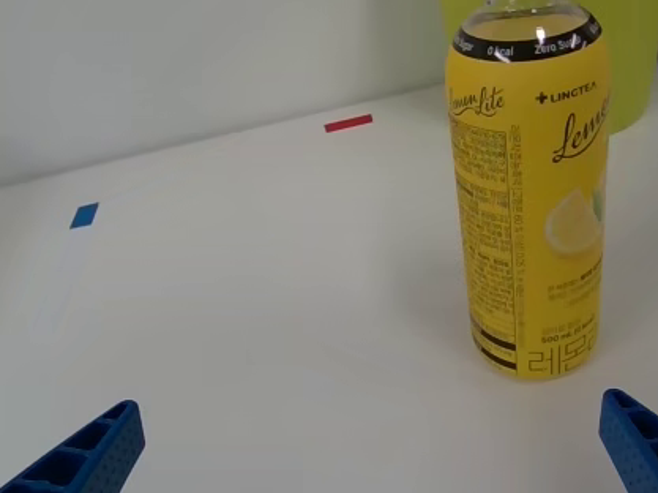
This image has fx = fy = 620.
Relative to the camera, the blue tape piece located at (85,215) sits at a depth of 53.6 centimetres.
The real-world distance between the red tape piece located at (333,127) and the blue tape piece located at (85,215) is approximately 23.5 centimetres.
